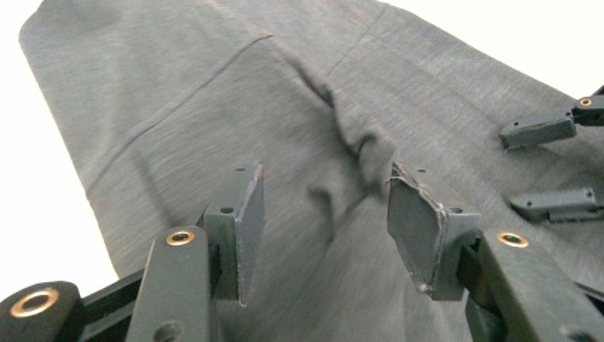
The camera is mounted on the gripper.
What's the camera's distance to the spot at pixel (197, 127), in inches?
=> 8.1 in
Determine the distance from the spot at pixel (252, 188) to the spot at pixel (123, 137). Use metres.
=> 0.151 m
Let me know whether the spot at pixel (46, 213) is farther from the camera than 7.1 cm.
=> yes
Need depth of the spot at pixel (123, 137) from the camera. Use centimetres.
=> 19.8 cm
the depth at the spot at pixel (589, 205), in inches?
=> 6.7 in
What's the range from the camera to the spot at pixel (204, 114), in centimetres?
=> 21.1 cm
